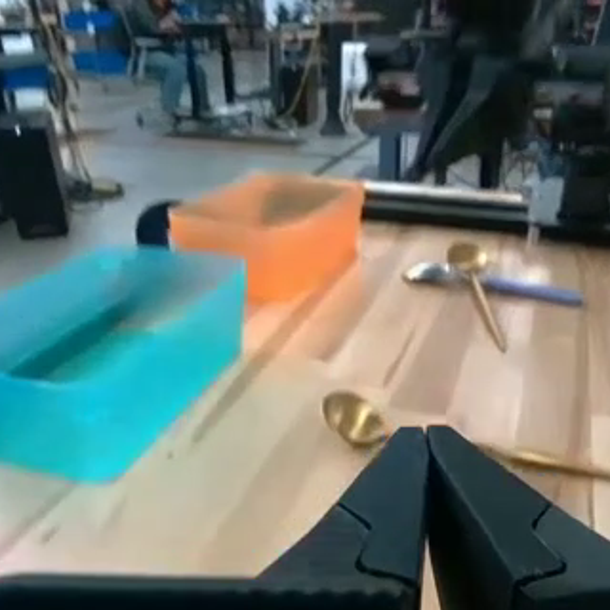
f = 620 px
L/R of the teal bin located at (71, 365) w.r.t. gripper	Left
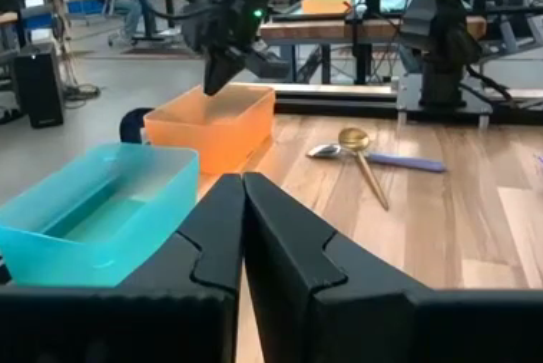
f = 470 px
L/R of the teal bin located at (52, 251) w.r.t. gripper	Left
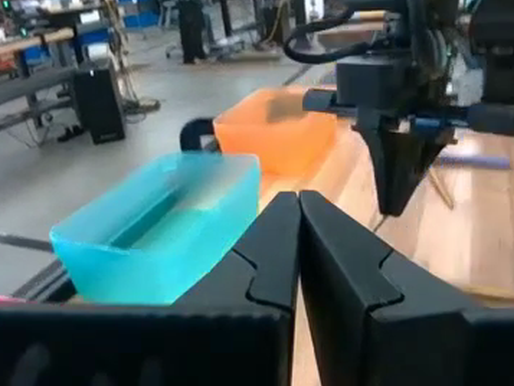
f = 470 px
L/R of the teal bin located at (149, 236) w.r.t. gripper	Left
